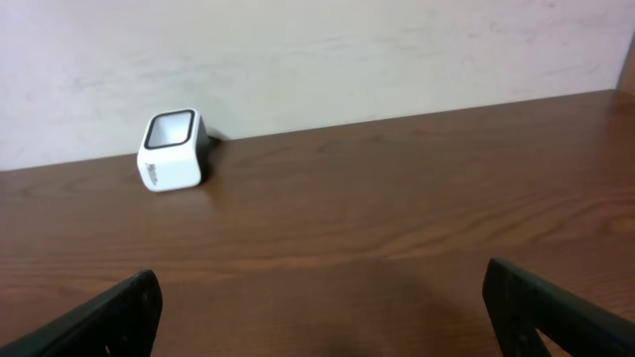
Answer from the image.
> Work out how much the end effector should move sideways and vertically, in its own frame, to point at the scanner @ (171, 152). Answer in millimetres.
210 mm to the left and 89 mm down
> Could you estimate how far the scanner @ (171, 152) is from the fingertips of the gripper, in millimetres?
429 mm
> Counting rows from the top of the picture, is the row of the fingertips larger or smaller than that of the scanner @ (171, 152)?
larger
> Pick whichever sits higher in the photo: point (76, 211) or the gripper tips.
point (76, 211)
